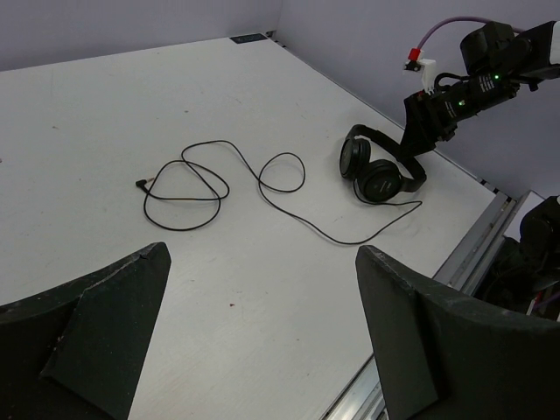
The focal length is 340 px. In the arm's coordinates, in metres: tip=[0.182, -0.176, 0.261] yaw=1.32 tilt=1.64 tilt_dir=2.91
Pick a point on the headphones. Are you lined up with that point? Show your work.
Headphones: at (376, 171)
Spot straight below the gripper: (204, 405)
Offset right in the image ~ 0.209 m
Offset up in the image ~ 0.323 m
Image right, in the arm's axes = (cos(yaw), sin(yaw)) = (cos(1.32), sin(1.32)) = (0.248, 0.969)
Image up, in the arm's axes = (-sin(yaw), cos(yaw)) = (-0.969, 0.248)
Move = offset right * image right + offset up * image up = 0.209 * (0.248, 0.969) + 0.323 * (-0.969, 0.248) = (-0.261, 0.283) m
Target = tip + move = (0.182, -0.176) + (-0.261, 0.283) = (-0.079, 0.107) m
Length of the move = sqrt((-0.261)**2 + 0.283**2) = 0.385 m
Lined up (within 0.02 m)? 0.385 >= 0.02, so no
